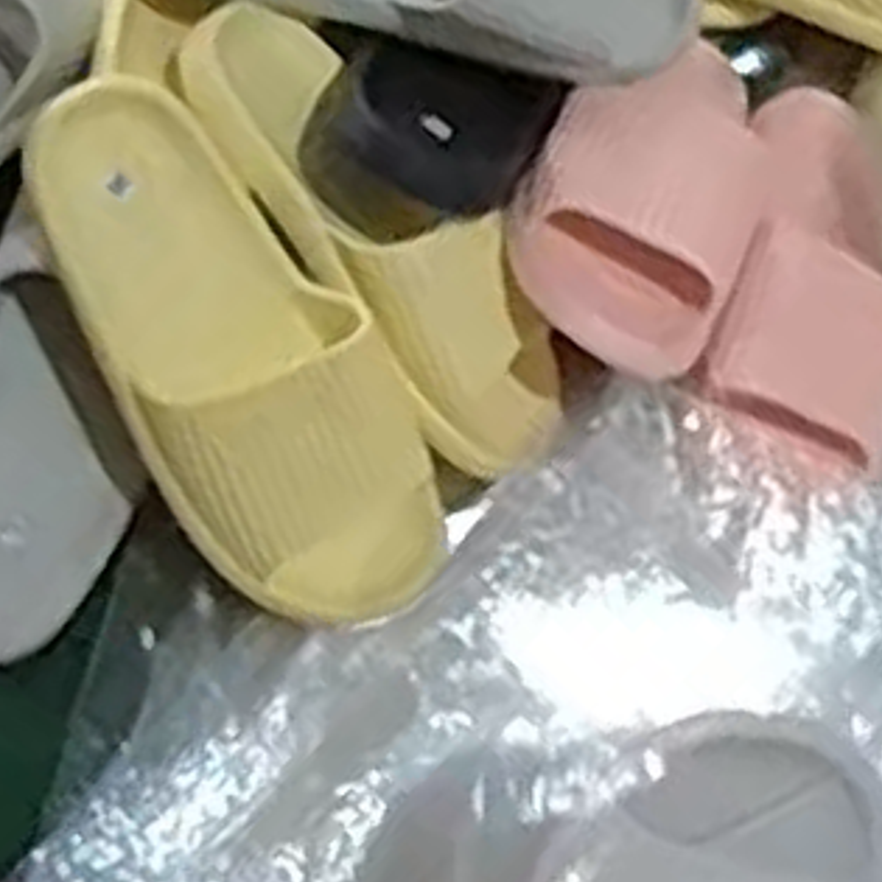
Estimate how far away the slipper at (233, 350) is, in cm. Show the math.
Edges: (101, 79), (375, 620)
Real size across the view ~ 25.6 cm
Apparent size = sqrt((375 - 101)**2 + (620 - 79)**2) = 606 px
Focal length ~ 1720 px
Depth = focal length * real size / apparent size = 1720 * 25.6 / 606 = 72.7 cm
